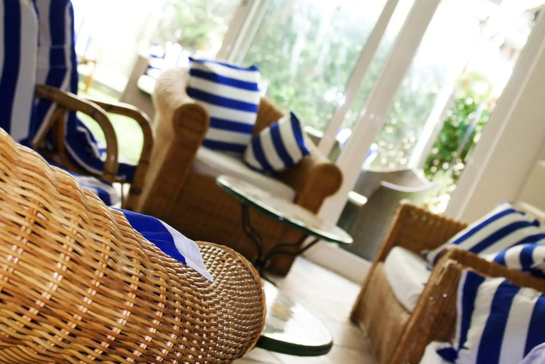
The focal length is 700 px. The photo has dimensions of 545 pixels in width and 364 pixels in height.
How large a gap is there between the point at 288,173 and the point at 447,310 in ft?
6.20

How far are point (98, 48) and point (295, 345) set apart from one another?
180 inches

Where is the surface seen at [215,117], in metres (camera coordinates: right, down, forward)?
(-0.32, -0.36, 3.90)

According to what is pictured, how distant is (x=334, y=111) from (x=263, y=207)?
224cm

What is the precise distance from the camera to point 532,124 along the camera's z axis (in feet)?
14.8

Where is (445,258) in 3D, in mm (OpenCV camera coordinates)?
(595, 265, 2425)

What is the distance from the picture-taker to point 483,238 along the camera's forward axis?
3155 millimetres

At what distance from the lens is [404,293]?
9.16ft

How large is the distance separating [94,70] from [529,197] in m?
3.73

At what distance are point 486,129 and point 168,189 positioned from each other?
2356mm

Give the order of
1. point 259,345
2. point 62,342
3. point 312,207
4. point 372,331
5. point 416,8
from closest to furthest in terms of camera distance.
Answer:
point 62,342 < point 259,345 < point 372,331 < point 312,207 < point 416,8

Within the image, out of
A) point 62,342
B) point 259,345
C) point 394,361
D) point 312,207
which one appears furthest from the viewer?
point 312,207

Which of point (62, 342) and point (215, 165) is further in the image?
point (215, 165)

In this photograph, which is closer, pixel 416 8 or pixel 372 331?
pixel 372 331

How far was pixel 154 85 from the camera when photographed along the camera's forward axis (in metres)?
4.11

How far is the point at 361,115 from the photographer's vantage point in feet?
15.7

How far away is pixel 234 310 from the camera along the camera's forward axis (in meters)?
1.07

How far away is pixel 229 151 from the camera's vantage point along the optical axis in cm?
401

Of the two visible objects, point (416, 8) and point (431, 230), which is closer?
point (431, 230)

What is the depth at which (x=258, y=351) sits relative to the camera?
264cm

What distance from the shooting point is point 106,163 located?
2262mm

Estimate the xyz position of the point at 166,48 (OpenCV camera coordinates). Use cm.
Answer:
(-79, -99, 523)

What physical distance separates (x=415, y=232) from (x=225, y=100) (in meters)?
1.28
